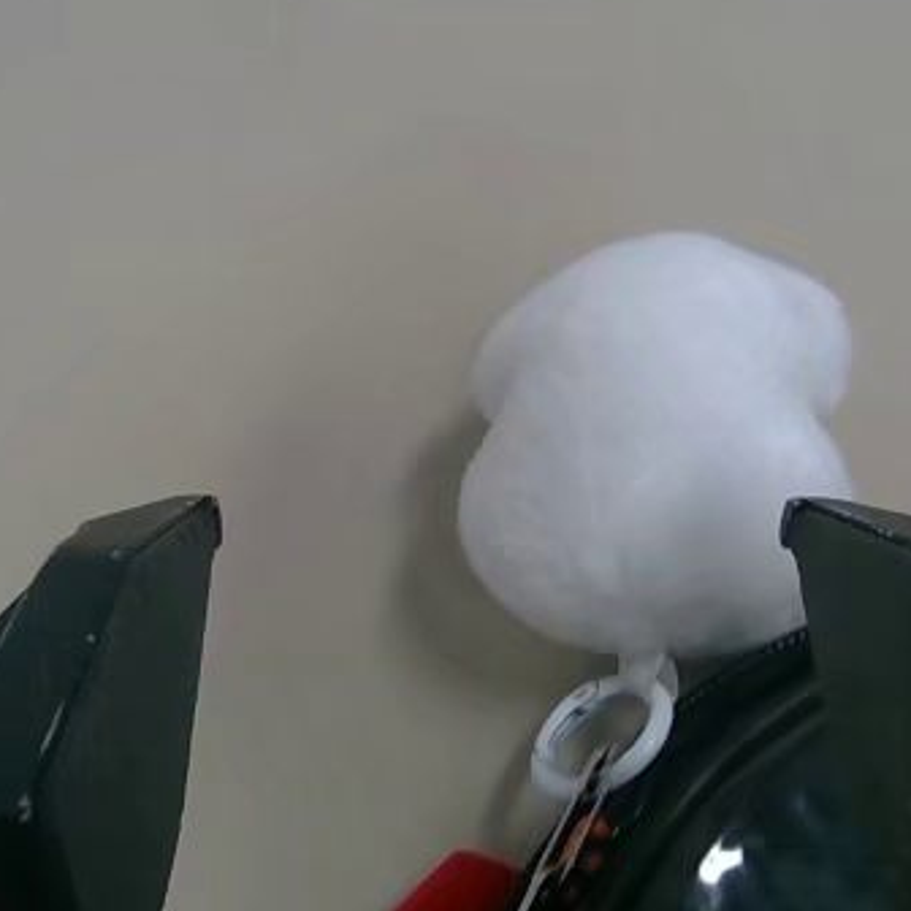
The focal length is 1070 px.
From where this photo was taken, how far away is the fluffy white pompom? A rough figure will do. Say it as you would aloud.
fourteen centimetres
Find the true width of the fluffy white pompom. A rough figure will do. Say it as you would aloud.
five centimetres
